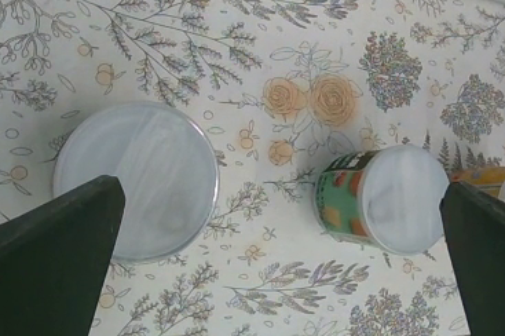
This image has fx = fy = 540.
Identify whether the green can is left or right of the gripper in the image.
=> right
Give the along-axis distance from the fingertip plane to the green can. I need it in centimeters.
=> 9.1
